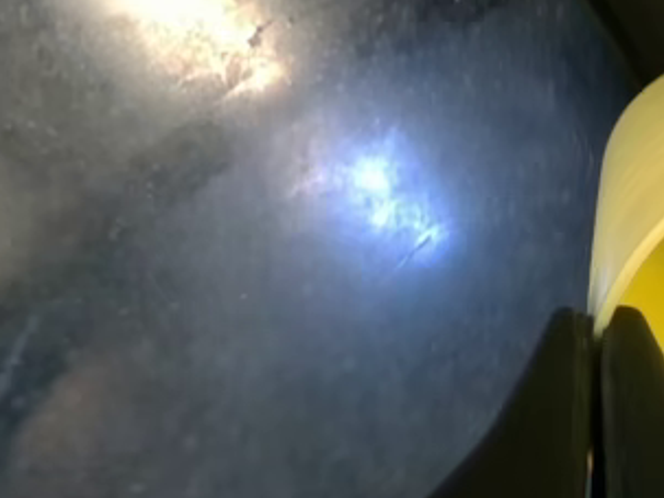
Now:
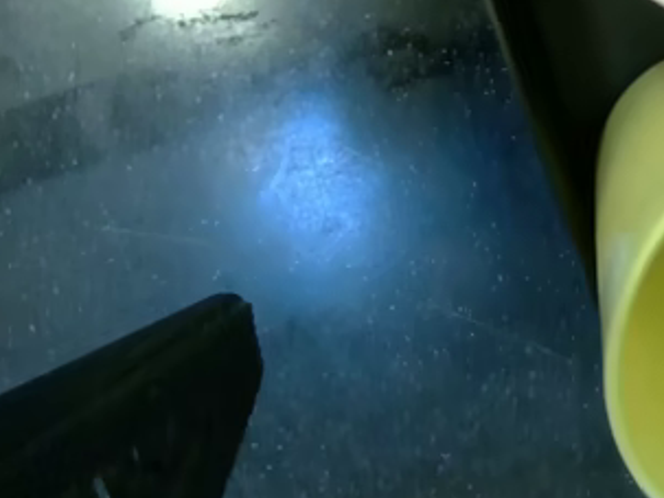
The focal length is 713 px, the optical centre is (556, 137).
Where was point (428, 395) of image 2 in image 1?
[559, 269]
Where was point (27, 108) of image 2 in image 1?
[196, 119]
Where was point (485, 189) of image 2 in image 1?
[560, 88]
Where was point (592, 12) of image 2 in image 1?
out of view
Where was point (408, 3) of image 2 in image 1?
out of view
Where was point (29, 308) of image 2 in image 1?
[238, 276]
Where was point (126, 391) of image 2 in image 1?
on the gripper
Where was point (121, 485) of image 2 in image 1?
on the gripper
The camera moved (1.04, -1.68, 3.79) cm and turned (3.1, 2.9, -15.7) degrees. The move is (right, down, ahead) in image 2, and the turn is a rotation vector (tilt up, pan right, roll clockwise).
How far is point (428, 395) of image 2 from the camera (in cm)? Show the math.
Same point in image 1: (559, 269)
Lens distortion: small
With the camera's turn undone = (559, 269) rotated by (-3.1, -2.9, 15.7) degrees = (482, 300)
Shift in y = 300 − 395 = -95 px
Pixels from centre = 300 − 137 = 163 px
Depth = (focal length × move down − pixels from centre × move ahead) ÷ shift = (713 × (-1.68) − 163 × 3.79) ÷ (-95) = (-1197.84 − 617.77) ÷ (-95) = -1815.61 ÷ (-95) = 19.1 cm
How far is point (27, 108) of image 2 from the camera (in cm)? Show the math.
Same point in image 1: (196, 119)
Lens distortion: too large to triangulate
Depth by eye ≈ 15.7 cm
